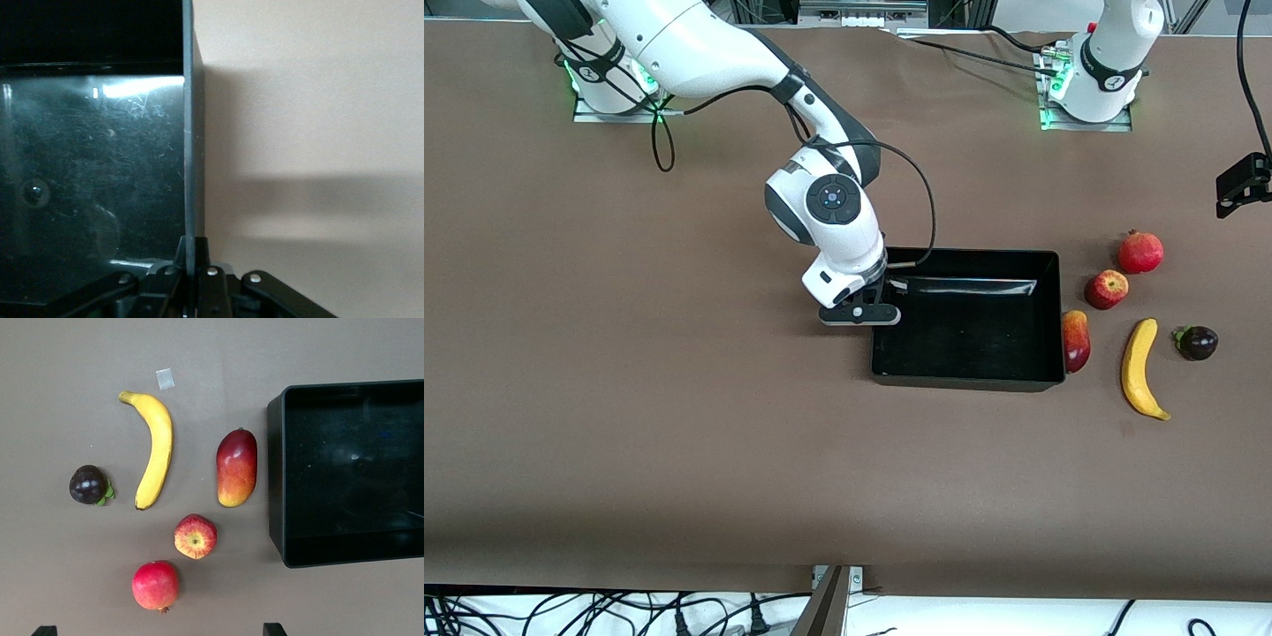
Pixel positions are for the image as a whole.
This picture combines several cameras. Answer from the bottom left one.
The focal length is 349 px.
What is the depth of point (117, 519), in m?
0.601
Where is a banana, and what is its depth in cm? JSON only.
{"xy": [153, 447], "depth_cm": 54.4}
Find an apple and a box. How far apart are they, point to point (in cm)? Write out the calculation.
Apple: at (195, 536), depth ≈ 54.1 cm
Box: at (280, 480), depth ≈ 49.1 cm
Difference in the image plane ≈ 14.5 cm
Depth difference = 54.1 − 49.1 = 5.0 cm
Distance = √(difference in the image plane² + depth difference²) = √(14.5² + 5.0²) = 15.3 cm
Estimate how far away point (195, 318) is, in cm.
53.7
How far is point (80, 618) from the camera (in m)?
0.637
